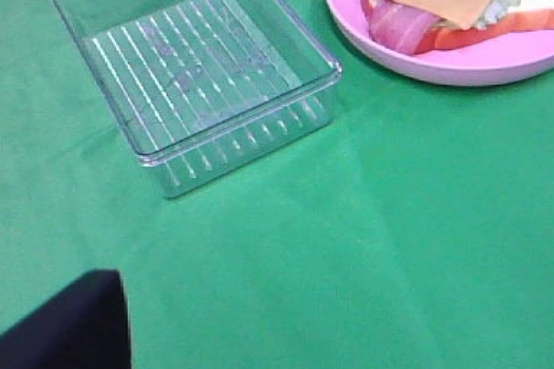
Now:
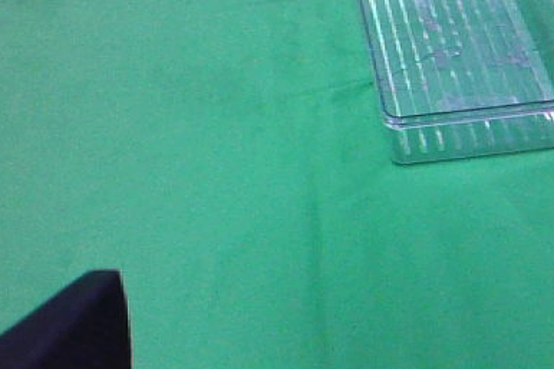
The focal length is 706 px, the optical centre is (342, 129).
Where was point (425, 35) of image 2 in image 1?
[162, 62]
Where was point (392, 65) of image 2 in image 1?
[136, 102]
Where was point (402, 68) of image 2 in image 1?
[148, 102]
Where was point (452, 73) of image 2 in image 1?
[200, 92]
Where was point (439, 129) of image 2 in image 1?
[202, 150]
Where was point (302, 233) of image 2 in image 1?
hidden
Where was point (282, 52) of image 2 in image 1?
[14, 124]
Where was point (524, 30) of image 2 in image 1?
[256, 30]
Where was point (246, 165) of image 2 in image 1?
[7, 256]
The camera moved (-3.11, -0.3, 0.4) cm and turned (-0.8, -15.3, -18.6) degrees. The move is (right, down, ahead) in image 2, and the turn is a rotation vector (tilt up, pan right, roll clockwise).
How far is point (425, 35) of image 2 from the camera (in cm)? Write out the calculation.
In image 1: (162, 62)
Lens distortion: small
Corrected for the turn = (162, 62) rotated by (0.8, 15.3, 18.6) degrees = (382, 31)
Shift in x = 382 − 425 = -43 px
Pixels from centre = 382 − 342 = 40 px
Depth = (focal length × move right − pixels from centre × move ahead) ÷ shift = (706 × (-3.11) − 40 × 0.4) ÷ (-43) = (-2195.66 − 16) ÷ (-43) = -2211.66 ÷ (-43) = 51.4 cm
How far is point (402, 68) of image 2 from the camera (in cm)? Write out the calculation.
In image 1: (148, 102)
Lens distortion: small
Corrected for the turn = (148, 102) rotated by (0.8, 15.3, 18.6) degrees = (357, 65)
Shift in x = 357 − 402 = -45 px
Pixels from centre = 357 − 342 = 15 px
Depth = (focal length × move right − pixels from centre × move ahead) ÷ shift = (706 × (-3.11) − 15 × 0.4) ÷ (-45) = (-2195.66 − 6) ÷ (-45) = -2201.66 ÷ (-45) = 48.9 cm
